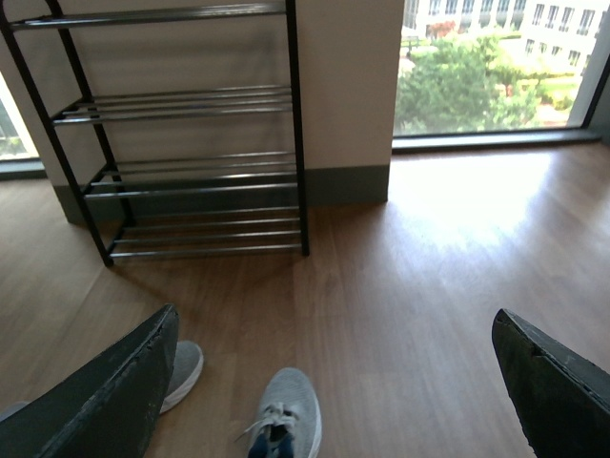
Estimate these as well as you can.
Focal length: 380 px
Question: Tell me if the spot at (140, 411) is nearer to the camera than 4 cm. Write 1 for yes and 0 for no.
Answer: 0

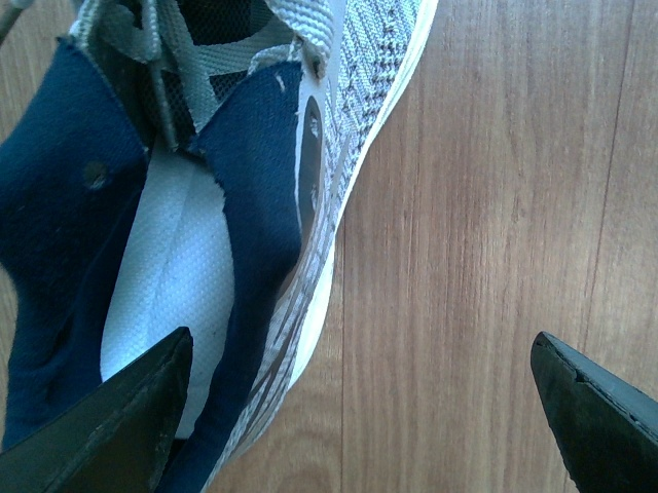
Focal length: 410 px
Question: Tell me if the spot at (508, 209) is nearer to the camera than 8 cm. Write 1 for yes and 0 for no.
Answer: 0

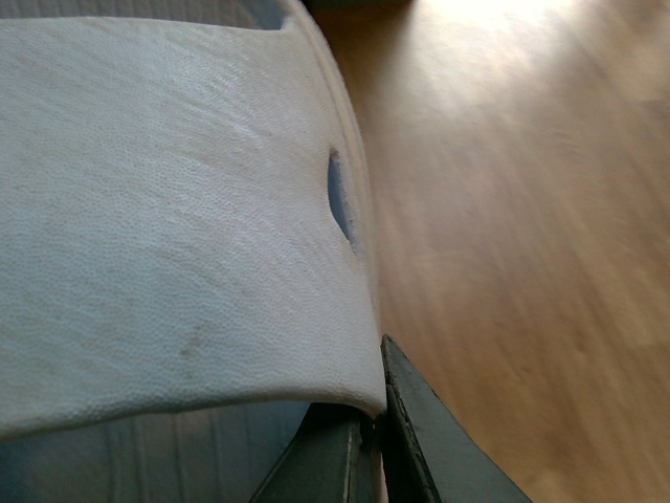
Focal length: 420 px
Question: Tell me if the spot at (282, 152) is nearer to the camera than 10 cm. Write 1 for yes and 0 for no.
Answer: 1

